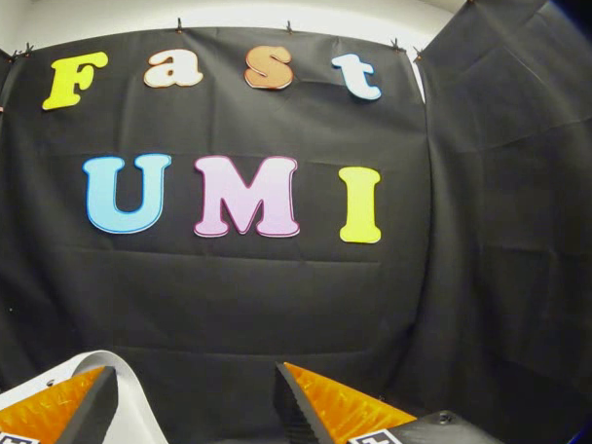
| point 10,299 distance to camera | 75 cm |
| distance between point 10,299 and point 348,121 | 148 cm |
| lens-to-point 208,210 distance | 98 cm |
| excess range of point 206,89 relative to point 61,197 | 24 cm |
